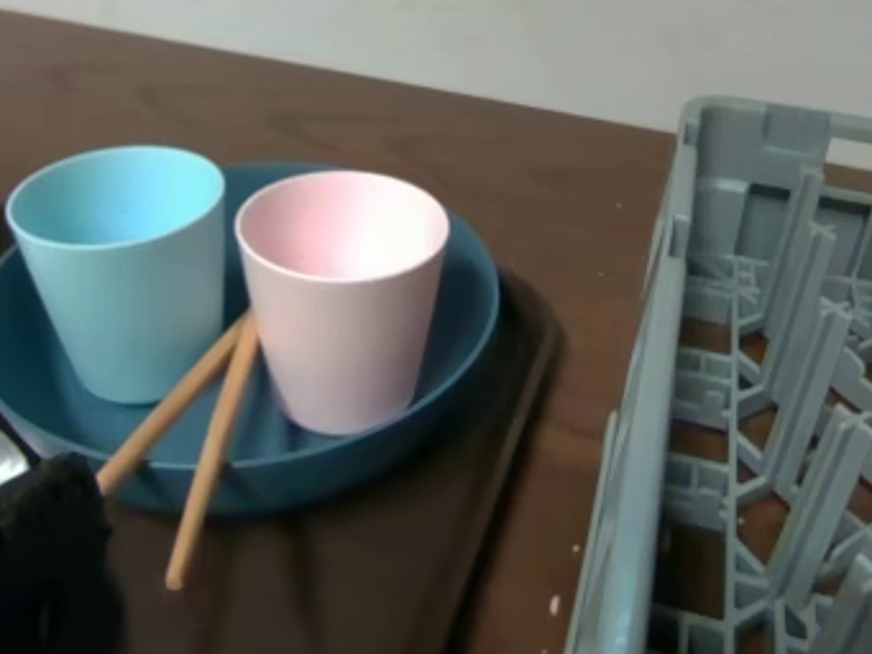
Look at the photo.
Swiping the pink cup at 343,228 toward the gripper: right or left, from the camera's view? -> right
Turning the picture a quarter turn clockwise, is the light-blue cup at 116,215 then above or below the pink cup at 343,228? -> above
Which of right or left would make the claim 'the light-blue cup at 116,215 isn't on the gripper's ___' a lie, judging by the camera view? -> left
